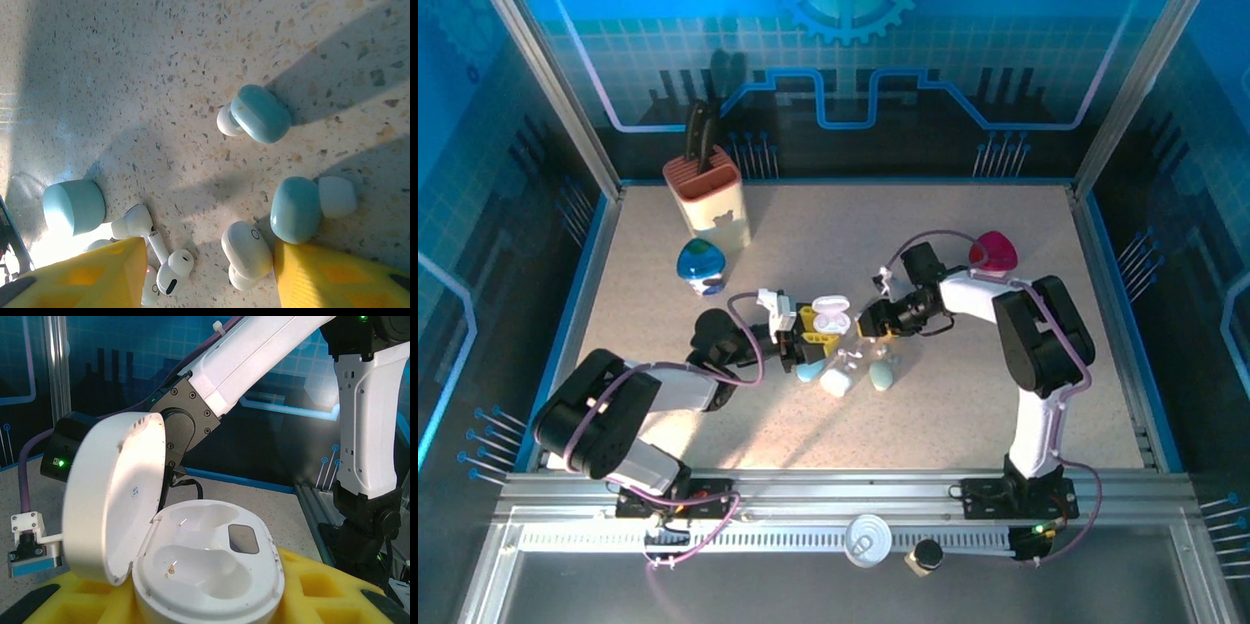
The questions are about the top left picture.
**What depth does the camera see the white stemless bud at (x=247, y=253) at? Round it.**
About 4 inches

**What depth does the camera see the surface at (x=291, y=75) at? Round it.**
About 3 inches

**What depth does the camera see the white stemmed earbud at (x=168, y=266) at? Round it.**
About 5 inches

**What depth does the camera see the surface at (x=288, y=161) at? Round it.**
About 3 inches

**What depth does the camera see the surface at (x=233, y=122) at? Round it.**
About 3 inches

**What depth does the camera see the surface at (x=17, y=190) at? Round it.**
About 13 inches

